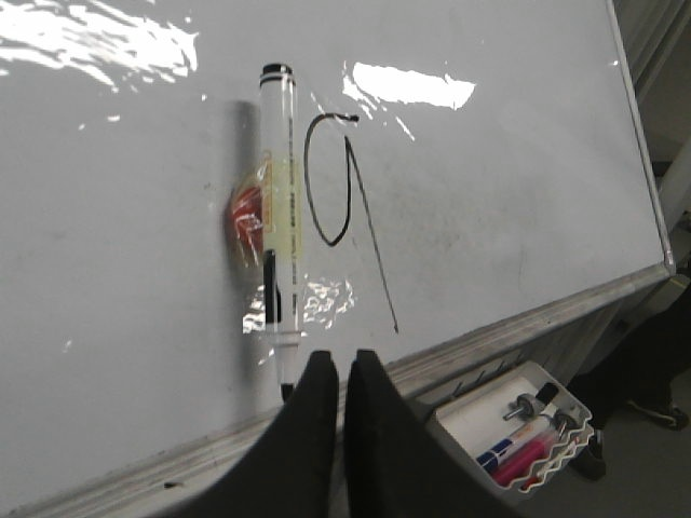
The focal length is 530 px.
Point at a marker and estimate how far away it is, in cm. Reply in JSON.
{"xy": [279, 173], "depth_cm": 21.3}
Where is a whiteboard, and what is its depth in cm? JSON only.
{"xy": [504, 175], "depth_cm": 39.4}
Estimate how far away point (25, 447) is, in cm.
15.9
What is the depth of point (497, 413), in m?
0.551
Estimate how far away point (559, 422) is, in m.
0.561
